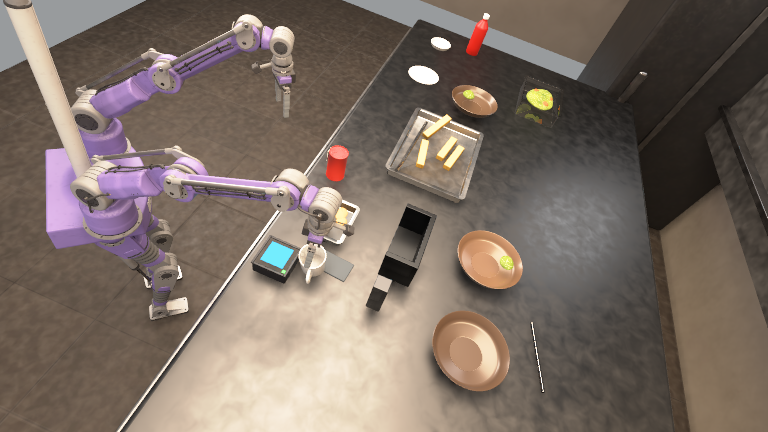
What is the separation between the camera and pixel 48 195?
53.02 inches

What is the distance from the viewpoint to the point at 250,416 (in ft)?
3.592

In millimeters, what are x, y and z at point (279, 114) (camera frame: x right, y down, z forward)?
(-822, -798, 3192)

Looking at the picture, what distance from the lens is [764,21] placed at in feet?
7.071

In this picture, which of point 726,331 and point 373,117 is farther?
point 726,331

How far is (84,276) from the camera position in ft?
6.887

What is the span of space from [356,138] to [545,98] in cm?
117.8

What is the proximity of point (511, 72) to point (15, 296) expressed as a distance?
2.975 metres

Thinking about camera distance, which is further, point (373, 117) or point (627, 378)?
point (373, 117)

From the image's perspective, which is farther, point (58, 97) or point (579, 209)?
point (579, 209)

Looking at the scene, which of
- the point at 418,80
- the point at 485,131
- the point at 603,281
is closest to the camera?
the point at 603,281

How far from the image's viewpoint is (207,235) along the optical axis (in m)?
2.399

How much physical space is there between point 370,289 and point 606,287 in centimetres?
98.0

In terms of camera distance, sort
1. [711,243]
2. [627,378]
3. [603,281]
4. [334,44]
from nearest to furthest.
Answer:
[627,378] → [603,281] → [711,243] → [334,44]

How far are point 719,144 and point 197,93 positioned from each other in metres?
3.577

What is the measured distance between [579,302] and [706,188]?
2112 mm

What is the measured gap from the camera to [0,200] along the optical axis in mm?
2256

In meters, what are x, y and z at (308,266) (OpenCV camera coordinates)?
(-0.219, 0.147, 1.180)

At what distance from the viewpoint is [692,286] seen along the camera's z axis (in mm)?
2722

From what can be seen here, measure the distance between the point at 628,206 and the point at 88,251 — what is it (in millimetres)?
2813

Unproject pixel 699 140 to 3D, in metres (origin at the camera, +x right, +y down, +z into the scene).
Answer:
(2.090, -0.500, 2.689)

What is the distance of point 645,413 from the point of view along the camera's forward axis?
134.6 centimetres

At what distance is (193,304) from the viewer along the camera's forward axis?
2131 mm
